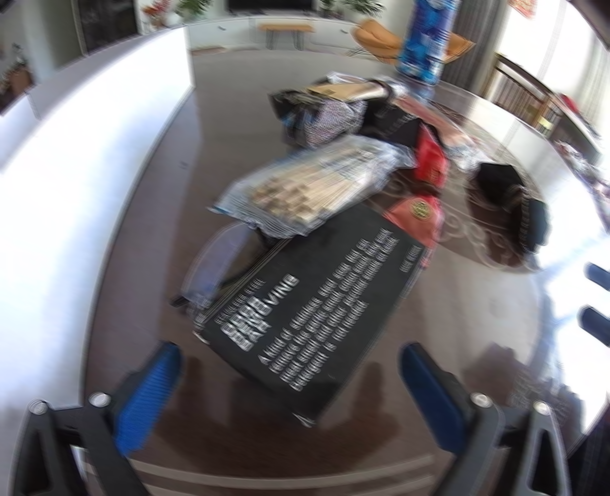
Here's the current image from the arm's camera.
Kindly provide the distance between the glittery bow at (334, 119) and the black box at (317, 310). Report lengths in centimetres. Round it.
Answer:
Approximately 14 cm.
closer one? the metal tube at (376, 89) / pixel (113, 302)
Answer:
Pixel (113, 302).
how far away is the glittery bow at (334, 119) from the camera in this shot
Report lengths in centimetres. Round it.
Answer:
Approximately 17 cm.
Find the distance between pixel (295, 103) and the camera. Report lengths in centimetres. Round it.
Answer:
Approximately 16 cm.
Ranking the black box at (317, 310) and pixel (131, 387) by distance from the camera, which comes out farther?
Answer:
The black box at (317, 310).
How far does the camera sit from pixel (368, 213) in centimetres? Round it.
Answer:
Approximately 13 cm.
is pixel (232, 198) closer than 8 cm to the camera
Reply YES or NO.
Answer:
NO.
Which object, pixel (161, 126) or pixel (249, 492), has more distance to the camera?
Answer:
Pixel (161, 126).
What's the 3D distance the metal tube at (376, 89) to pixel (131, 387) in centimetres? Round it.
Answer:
Approximately 26 cm.
